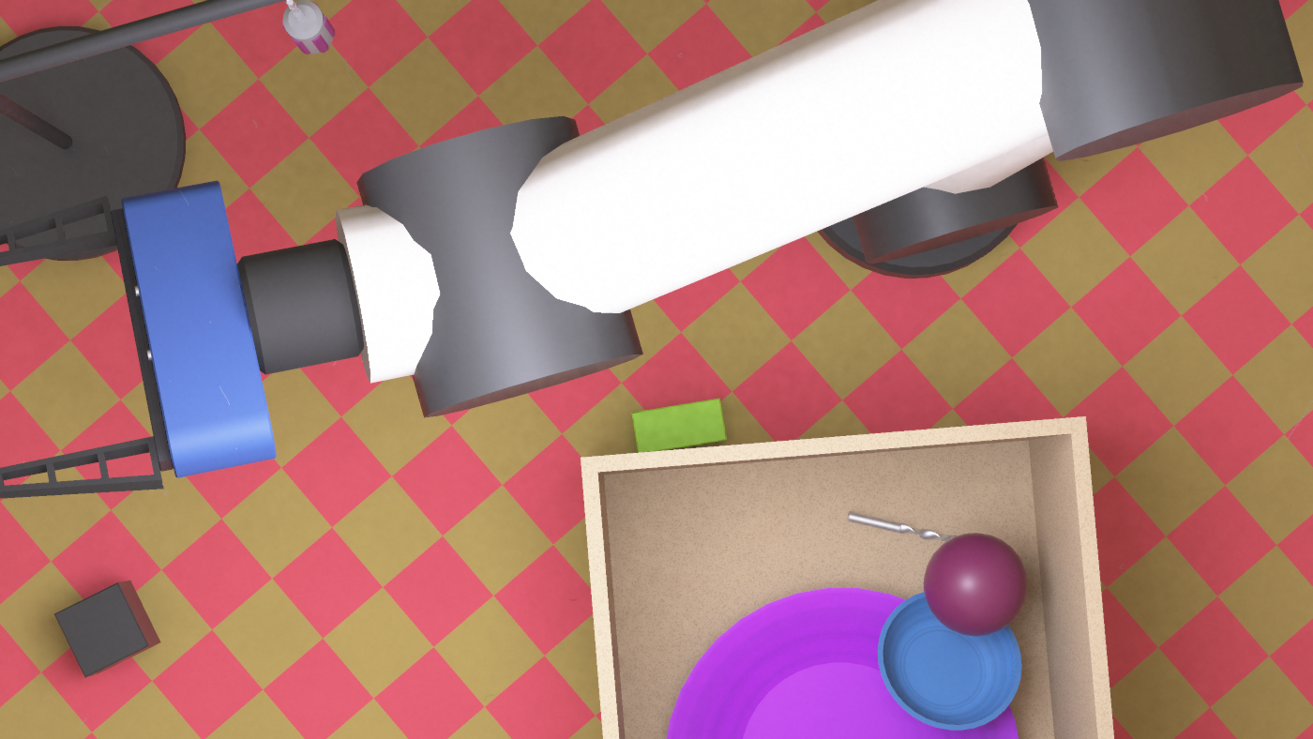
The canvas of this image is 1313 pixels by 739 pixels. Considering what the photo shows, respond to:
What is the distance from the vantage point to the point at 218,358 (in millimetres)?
1277

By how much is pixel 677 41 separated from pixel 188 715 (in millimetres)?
477

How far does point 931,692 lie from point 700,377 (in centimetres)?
22.3

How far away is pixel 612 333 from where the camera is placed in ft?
4.25

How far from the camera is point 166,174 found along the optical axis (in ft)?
5.28

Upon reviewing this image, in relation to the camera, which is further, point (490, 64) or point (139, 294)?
point (490, 64)

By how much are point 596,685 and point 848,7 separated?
41.6 centimetres

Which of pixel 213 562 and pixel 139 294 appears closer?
pixel 139 294

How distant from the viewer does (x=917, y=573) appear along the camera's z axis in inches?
63.44

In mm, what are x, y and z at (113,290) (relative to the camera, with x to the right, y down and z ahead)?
(-312, -46, 1622)

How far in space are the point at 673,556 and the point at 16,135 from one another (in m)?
0.45

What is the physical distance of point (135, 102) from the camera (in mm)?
1613

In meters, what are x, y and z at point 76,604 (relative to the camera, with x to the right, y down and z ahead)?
(-0.323, 0.131, 1.574)

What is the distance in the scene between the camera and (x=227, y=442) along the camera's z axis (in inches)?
49.73

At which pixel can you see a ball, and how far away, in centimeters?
[975, 584], 152.3 centimeters

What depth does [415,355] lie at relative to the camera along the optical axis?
1296mm

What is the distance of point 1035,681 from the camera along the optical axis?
5.277ft

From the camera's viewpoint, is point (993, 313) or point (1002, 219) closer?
point (1002, 219)
